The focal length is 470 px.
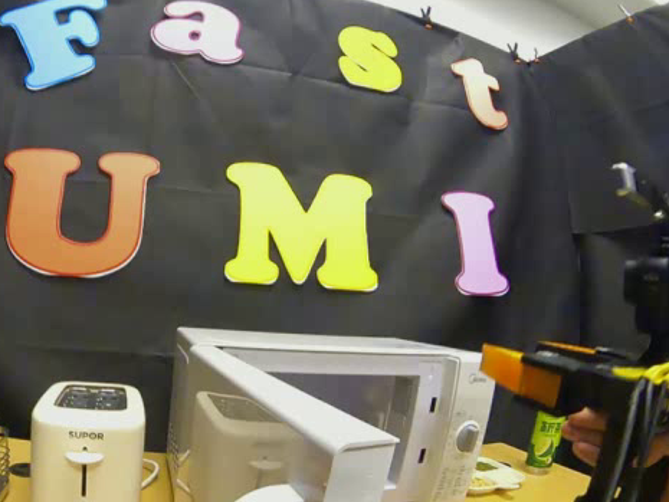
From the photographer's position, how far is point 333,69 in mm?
1082

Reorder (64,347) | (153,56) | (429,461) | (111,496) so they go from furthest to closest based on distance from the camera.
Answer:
1. (153,56)
2. (64,347)
3. (429,461)
4. (111,496)

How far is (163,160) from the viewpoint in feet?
2.79

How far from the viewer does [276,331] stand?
882mm

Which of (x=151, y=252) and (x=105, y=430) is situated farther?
(x=151, y=252)

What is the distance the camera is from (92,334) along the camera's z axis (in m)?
0.71

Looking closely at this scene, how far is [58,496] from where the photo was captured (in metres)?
0.30

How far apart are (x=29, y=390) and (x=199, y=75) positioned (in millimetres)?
824

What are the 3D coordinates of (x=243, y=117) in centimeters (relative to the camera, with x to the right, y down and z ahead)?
(-17.2, -32.9, 95.2)

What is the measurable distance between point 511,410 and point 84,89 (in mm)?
1254

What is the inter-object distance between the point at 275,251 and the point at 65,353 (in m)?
0.47

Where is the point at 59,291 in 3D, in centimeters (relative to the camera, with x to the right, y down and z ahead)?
(-48.0, 7.3, 70.1)

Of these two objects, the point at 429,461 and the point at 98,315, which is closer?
the point at 429,461

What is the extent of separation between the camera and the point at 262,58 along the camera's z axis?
3.288 ft

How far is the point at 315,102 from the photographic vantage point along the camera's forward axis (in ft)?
3.41

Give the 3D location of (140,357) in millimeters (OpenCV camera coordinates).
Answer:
(-343, 217, 747)

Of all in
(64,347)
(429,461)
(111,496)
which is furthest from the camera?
(64,347)

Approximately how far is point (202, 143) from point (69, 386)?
24.68 inches

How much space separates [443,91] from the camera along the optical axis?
3.941 feet

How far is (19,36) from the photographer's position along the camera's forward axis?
756mm

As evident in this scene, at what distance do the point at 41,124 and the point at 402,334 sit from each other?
897mm

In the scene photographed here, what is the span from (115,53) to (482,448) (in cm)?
123.0

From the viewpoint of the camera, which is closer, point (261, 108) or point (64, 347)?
point (64, 347)
